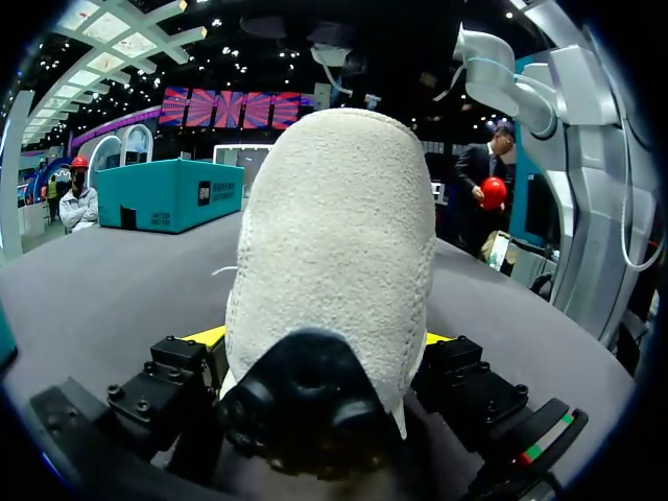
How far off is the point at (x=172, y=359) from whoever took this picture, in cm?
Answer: 5.6 cm
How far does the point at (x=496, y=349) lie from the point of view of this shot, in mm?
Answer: 132 mm
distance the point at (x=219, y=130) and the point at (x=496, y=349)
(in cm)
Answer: 587.5 cm
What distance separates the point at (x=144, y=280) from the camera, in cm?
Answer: 17.9 cm
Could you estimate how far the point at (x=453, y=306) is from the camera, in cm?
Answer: 20.7 cm
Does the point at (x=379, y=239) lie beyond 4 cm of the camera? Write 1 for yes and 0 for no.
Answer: 1
